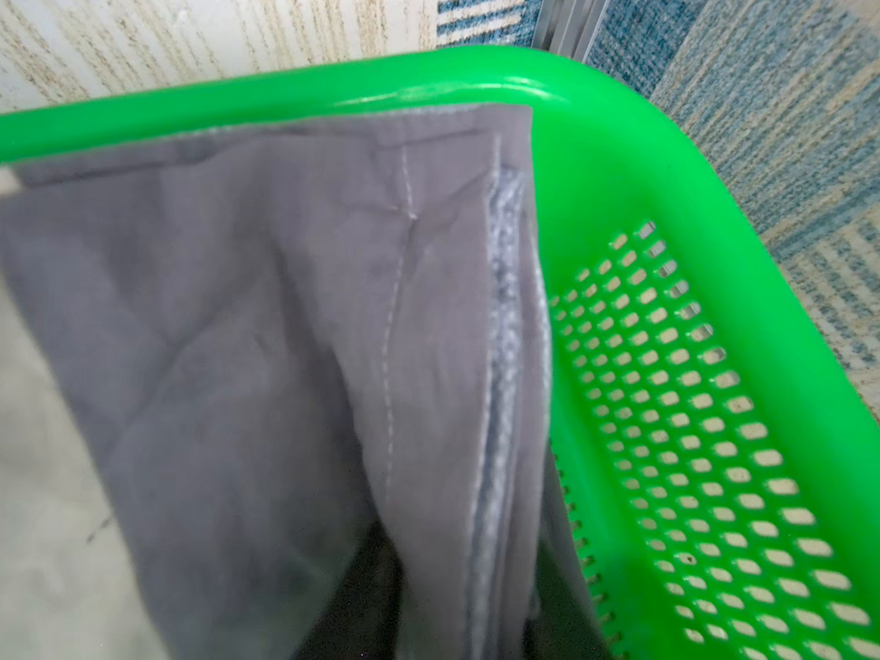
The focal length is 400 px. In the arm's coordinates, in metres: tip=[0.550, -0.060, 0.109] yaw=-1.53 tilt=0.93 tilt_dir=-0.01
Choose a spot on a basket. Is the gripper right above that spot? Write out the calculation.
Basket: pixel (762, 543)
Spot straight below the gripper: (453, 530)
Offset right in the picture ≈ 0.095 m
Offset up in the picture ≈ -0.003 m
Picture right, in the arm's axes = (cos(yaw), sin(yaw)) = (cos(-1.53), sin(-1.53)) = (0.041, -0.999)
Picture up, in the arm's axes = (-sin(yaw), cos(yaw)) = (0.999, 0.041)
Move = offset right * picture right + offset up * picture up = 0.095 * (0.041, -0.999) + (-0.003) * (0.999, 0.041) = (0.001, -0.095) m
Goal = tip + move = (0.550, -0.060) + (0.001, -0.095) = (0.551, -0.155) m
Length of the move = sqrt(0.001^2 + (-0.095)^2) = 0.095 m
Lined up (within 0.02 m)? 0.095 >= 0.02, so no
